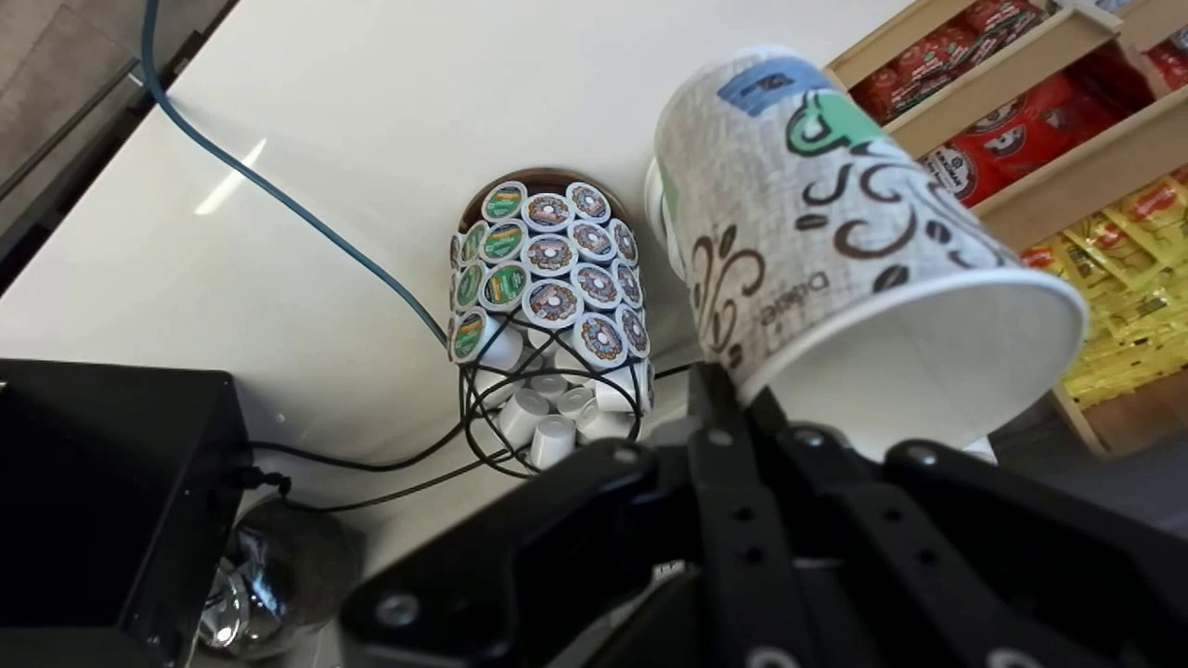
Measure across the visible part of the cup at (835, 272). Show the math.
Actual size ≈ 6.7 cm
Edges: (736, 389), (924, 169)
Apparent size = √((924 - 736)² + (389 - 169)²) = 289 px
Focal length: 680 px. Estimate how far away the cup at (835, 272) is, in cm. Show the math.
Distance from the camera = focal length · actual size / apparent size = 680 · 6.7 / 289 = 15.8 cm
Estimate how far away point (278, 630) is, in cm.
97.2
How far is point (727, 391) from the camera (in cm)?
15.1
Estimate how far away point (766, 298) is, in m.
0.147
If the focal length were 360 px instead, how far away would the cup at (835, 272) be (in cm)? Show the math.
Distance from the camera = focal length · actual size / apparent size = 360 · 6.7 / 289 = 8.3 cm
